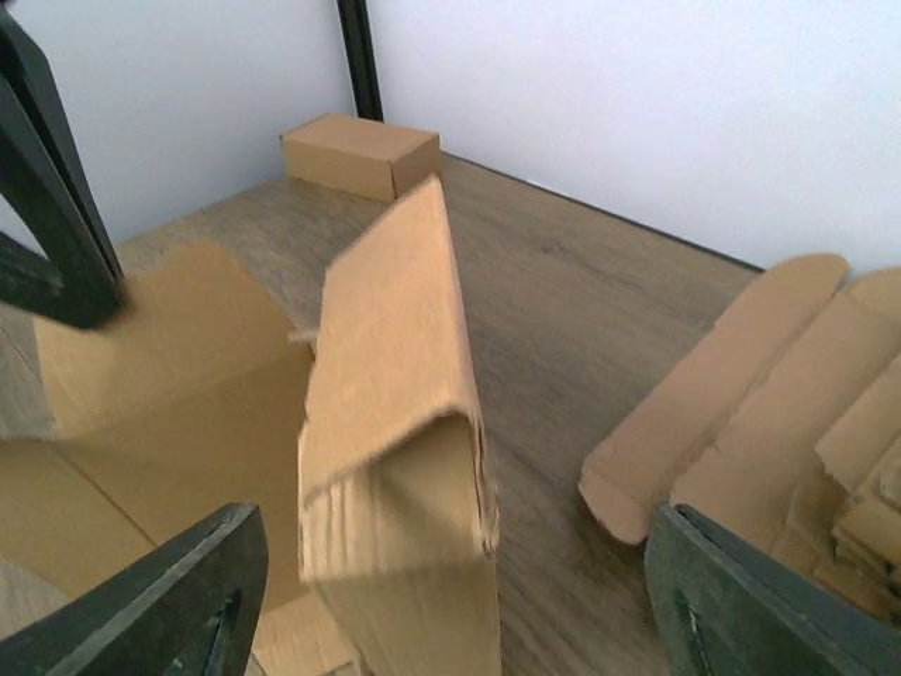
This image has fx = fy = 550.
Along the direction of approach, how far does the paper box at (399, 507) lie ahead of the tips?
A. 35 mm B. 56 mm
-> A.
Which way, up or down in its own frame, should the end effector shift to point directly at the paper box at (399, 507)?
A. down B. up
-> A.
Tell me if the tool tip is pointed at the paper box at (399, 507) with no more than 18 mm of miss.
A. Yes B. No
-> B.
